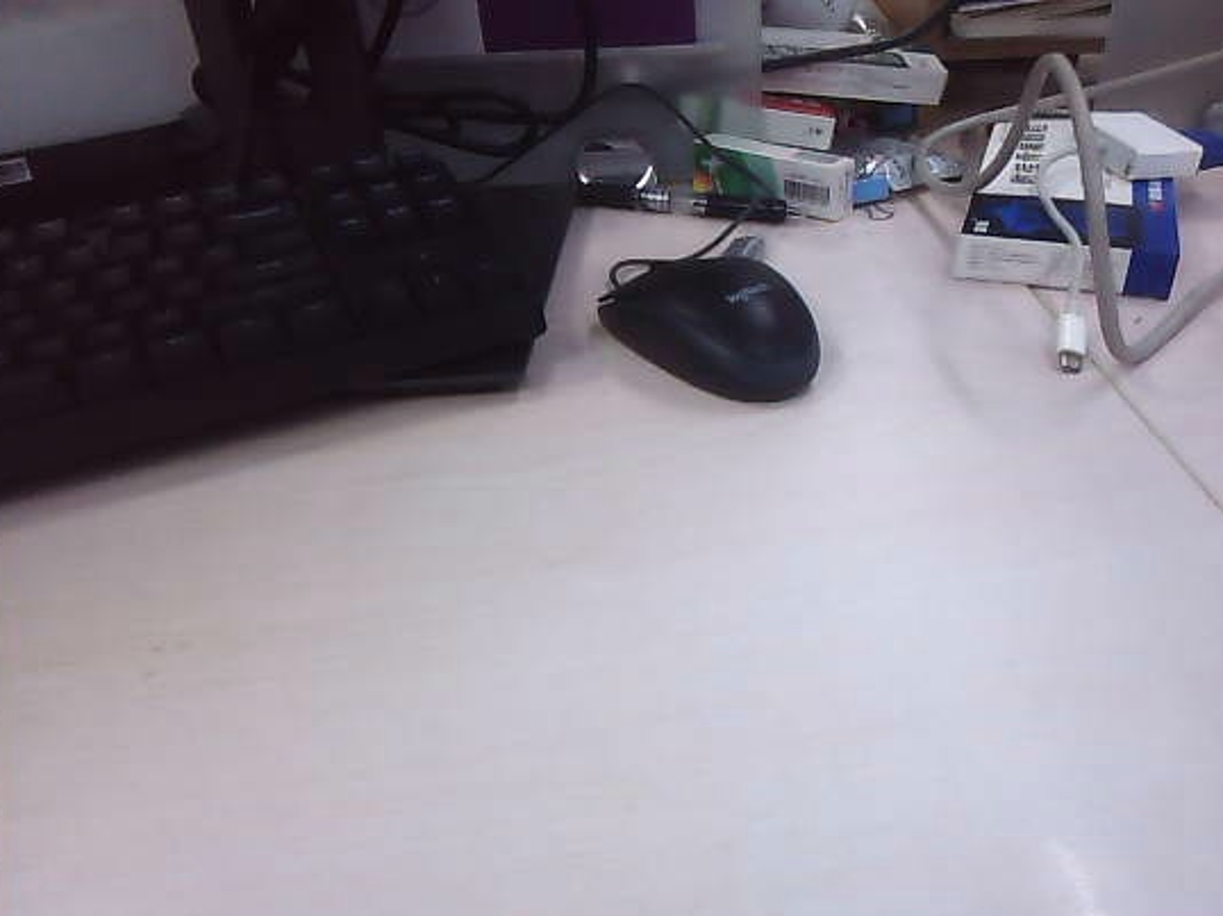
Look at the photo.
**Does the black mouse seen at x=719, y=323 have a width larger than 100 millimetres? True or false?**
false

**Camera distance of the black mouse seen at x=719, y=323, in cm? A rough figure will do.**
approximately 39 centimetres

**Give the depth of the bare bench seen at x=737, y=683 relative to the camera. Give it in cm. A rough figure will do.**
approximately 29 centimetres

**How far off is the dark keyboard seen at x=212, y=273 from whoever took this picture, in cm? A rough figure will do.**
approximately 40 centimetres

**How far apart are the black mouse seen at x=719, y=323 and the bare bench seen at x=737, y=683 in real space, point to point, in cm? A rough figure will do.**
approximately 16 centimetres

